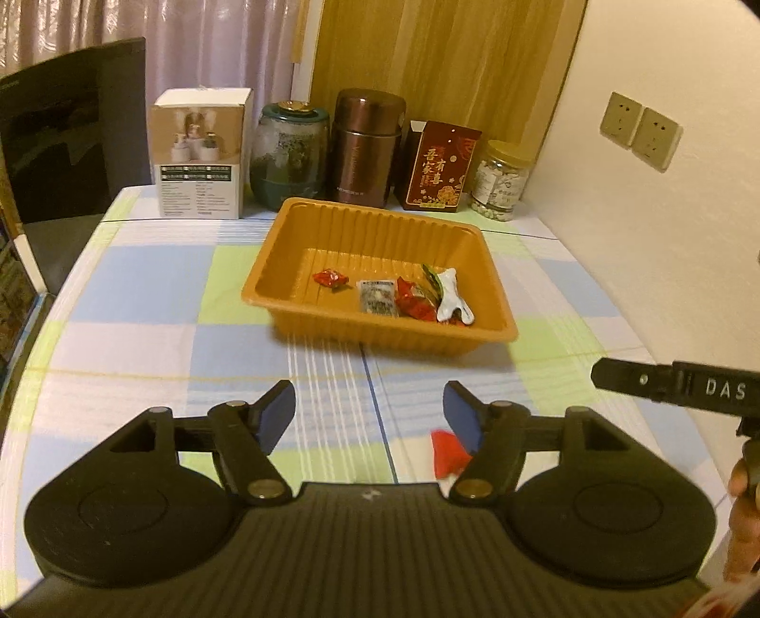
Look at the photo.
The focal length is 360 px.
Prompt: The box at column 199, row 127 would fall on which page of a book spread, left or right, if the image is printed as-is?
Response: Left.

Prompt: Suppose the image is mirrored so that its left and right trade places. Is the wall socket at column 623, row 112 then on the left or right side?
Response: Left.

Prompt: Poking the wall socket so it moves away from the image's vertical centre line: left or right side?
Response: Left.

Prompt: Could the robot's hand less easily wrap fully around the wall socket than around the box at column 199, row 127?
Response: No.

